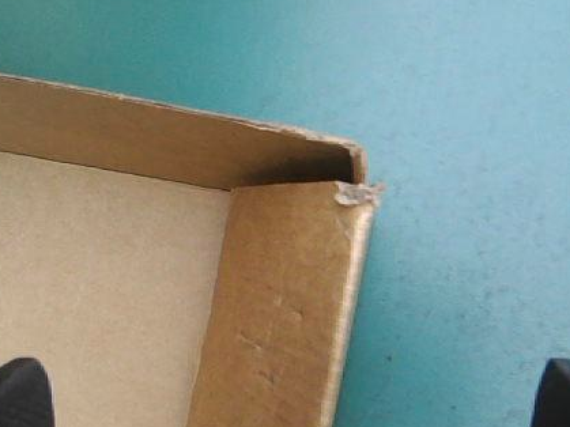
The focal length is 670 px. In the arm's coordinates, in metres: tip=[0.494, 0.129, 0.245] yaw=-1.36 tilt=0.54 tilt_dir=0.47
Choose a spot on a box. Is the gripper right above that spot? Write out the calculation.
Box: at (168, 253)
Where the gripper would land: (315, 386)
Gap right in the image ≈ -0.074 m
Gap up in the image ≈ 0.046 m
Image right, in the arm's axes = (cos(yaw), sin(yaw)) = (cos(-1.36), sin(-1.36)) = (0.209, -0.978)
Image up, in the arm's axes = (-sin(yaw), cos(yaw)) = (0.978, 0.209)
Move = gap right × image right + gap up × image up = -0.074 × (0.209, -0.978) + 0.046 × (0.978, 0.209) = (0.030, 0.082) m
New position = tip + move = (0.494, 0.129) + (0.030, 0.082) = (0.524, 0.211) m
Distance to move = √(0.030² + 0.082²) = 0.087 m
Lined up (within 0.02 m)? 0.087 ≥ 0.02, so no
